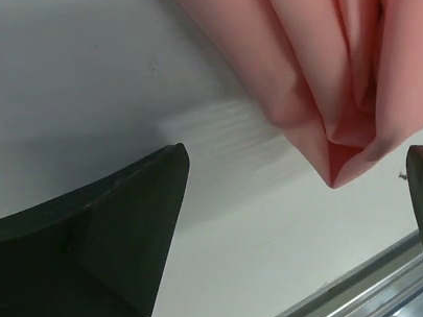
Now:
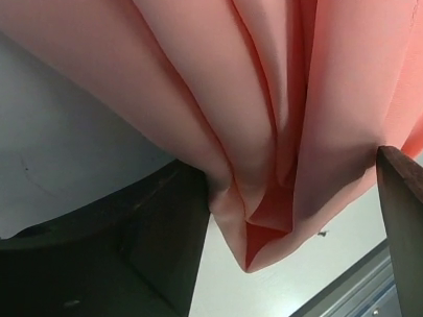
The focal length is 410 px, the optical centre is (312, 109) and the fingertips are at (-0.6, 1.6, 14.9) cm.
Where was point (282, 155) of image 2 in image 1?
[358, 77]
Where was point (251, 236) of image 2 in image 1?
[333, 154]
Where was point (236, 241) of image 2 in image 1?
[319, 160]
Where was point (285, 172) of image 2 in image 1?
[362, 92]
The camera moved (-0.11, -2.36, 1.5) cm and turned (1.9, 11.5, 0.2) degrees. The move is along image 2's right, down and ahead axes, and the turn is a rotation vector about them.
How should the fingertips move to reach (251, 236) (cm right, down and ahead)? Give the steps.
Same point in image 1: (333, 154)
Lens distortion: small
Without the rotation = (333, 154) rotated by (-1.9, -11.5, -0.2) degrees = (250, 168)
Shift in y = 168 - 236 = -68 px
Pixels from centre = 168 - 109 = 59 px
Depth = (focal length × move down - pixels from centre × move ahead) / shift = (410 × (-2.36) - 59 × 1.5) / (-68) = (-967.6 - 88.5) / (-68) = -1056.1 / (-68) = 15.5 cm
Right of the camera = (x - centre x) × depth / focal length = (251 - 312) × 15.5 / 410 = -2.3 cm
Down from the camera = (y - centre y) × depth / focal length = (236 - 109) × 15.5 / 410 = 4.8 cm
Offset = (right, down, depth) - fingertips = (-2.3, 4.8, 15.5) - (-0.6, 1.6, 14.9) = (-1.7, 3.2, 0.6) cm
Between the fingers? no
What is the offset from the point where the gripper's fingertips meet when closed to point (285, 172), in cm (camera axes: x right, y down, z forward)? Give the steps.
Same point in image 1: (362, 92)
Lens distortion: small
Without the rotation = (362, 92) rotated by (-1.9, -11.5, -0.2) degrees = (279, 106)
Shift in y = 106 - 172 = -66 px
Pixels from centre = 106 - 109 = -3 px
Depth = (focal length × move down - pixels from centre × move ahead) / shift = (410 × (-2.36) - (-3) × 1.5) / (-66) = (-967.6 - (-4.5)) / (-66) = -963.1 / (-66) = 14.6 cm
Right of the camera = (x - centre x) × depth / focal length = (285 - 312) × 14.6 / 410 = -1.0 cm
Down from the camera = (y - centre y) × depth / focal length = (172 - 109) × 14.6 / 410 = 2.2 cm
Offset = (right, down, depth) - fingertips = (-1.0, 2.2, 14.6) - (-0.6, 1.6, 14.9) = (-0.4, 0.6, -0.3) cm
Between the fingers? yes
